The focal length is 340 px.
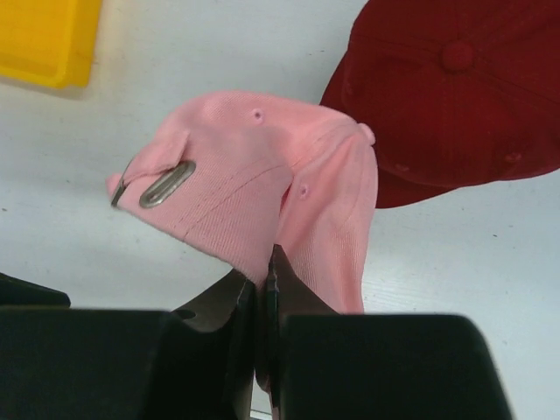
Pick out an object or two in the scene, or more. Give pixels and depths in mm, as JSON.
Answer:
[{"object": "metal strap buckle", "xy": [166, 184], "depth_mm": 118}]

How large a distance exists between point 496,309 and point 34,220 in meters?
0.63

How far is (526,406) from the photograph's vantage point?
0.44 m

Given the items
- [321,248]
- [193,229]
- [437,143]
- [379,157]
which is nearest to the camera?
[193,229]

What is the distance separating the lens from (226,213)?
11.8cm

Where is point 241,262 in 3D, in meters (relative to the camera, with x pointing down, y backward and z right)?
(0.016, -0.112, -0.013)

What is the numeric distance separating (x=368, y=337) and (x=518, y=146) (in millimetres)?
223

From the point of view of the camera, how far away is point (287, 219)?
0.561ft

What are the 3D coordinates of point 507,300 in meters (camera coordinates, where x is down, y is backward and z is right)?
(0.108, -0.429, 0.287)

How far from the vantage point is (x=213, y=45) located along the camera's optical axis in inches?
17.02

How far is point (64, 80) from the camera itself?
397 mm

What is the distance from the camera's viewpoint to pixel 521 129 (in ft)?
0.64

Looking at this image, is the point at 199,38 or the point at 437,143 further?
the point at 199,38

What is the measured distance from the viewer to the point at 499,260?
1.396 ft

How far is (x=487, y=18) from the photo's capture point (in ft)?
0.58

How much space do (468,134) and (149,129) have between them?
1.256 ft

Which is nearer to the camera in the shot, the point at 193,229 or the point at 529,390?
the point at 193,229
